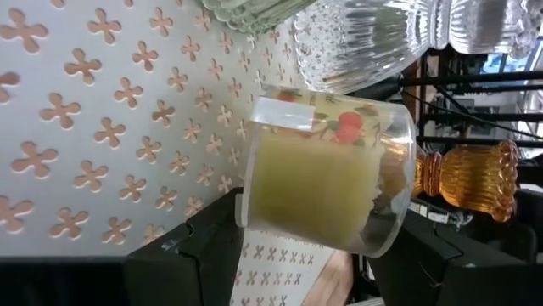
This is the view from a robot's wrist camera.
(1) Please report the distance between the lens and the spot at pixel column 248, row 99. Measure in cm. Leave out the unit.
Solution: 10.4
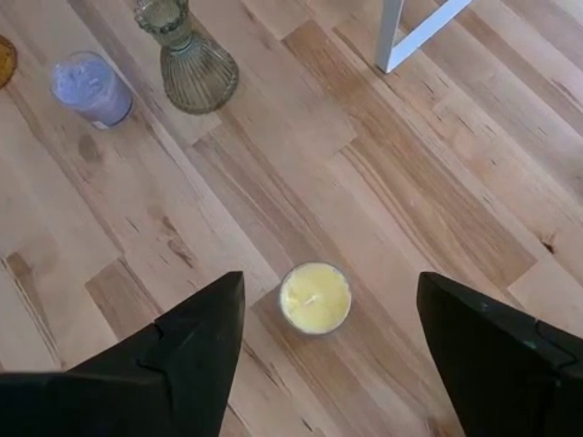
(2) Please report the distance between the lens and the yellow holder located at column 315, row 298. Measure in cm. Leave out the unit.
Solution: 27.6
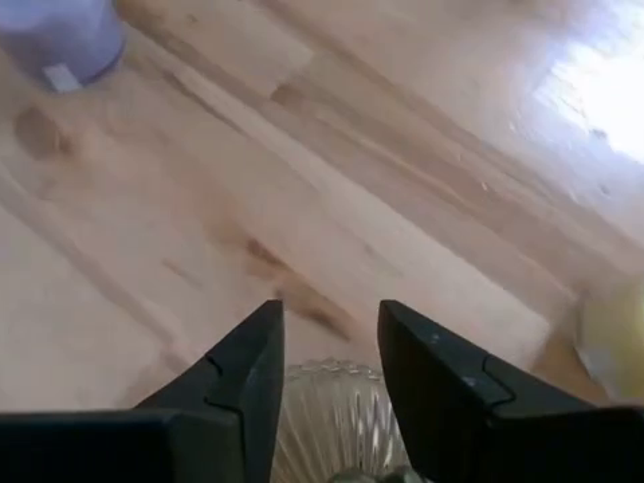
(3) Please report the distance between the lens and the spot at pixel column 396, row 256. Measure in cm. Leave out the unit.
Solution: 17.0
